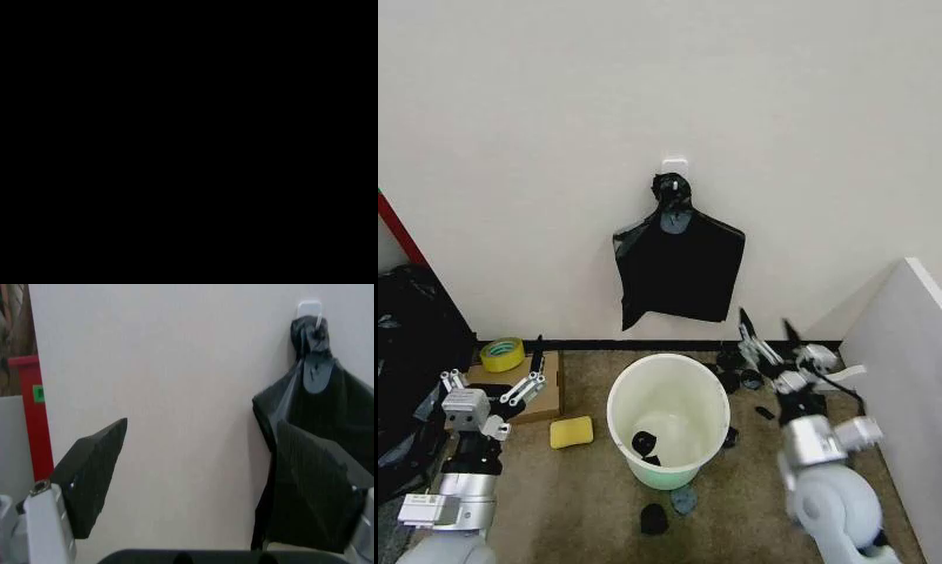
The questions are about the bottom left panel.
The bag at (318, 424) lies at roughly 42 cm from the camera.
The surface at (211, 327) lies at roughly 41 cm from the camera.
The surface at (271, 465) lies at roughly 39 cm from the camera.
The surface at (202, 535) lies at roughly 50 cm from the camera.
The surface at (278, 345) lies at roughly 43 cm from the camera.
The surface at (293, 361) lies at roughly 43 cm from the camera.
